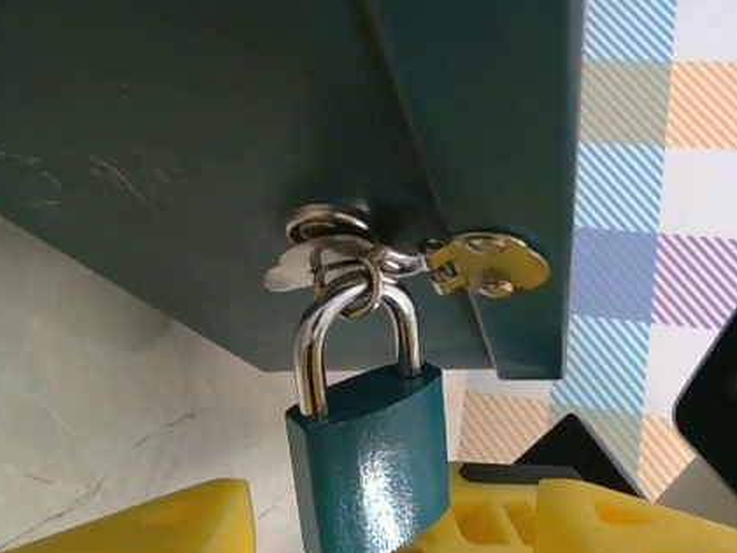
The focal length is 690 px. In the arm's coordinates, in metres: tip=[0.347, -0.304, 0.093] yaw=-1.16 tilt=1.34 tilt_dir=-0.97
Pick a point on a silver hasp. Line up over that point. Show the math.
Silver hasp: pixel (364, 253)
Going straight down, the gripper lands at: (304, 502)
Offset right in the image ≈ 0.005 m
Offset up in the image ≈ 0.035 m
Image right, in the arm's axes = (cos(yaw), sin(yaw)) = (cos(-1.16), sin(-1.16)) = (0.399, -0.917)
Image up, in the arm's axes = (-sin(yaw), cos(yaw)) = (0.917, 0.399)
Move = offset right · image right + offset up · image up = 0.005 · (0.399, -0.917) + 0.035 · (0.917, 0.399) = (0.034, 0.009) m
Target = tip + move = (0.347, -0.304) + (0.034, 0.009) = (0.381, -0.295) m
Length of the move = √(0.034² + 0.009²) = 0.035 m
Lined up already (within 0.02 m)? 0.035 ≥ 0.02, so no
